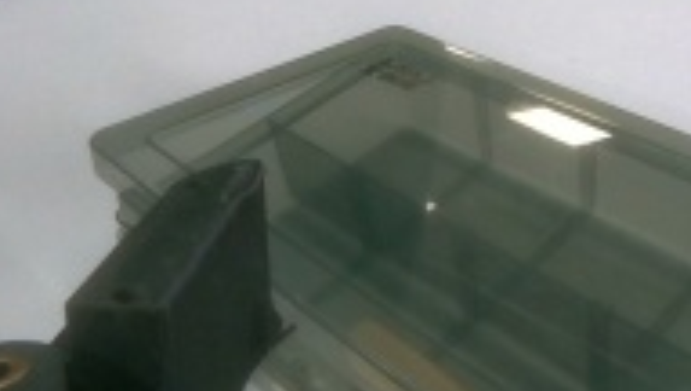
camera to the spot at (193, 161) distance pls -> 270 mm
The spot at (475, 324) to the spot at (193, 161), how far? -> 108 mm
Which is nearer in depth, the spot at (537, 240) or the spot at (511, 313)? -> the spot at (511, 313)
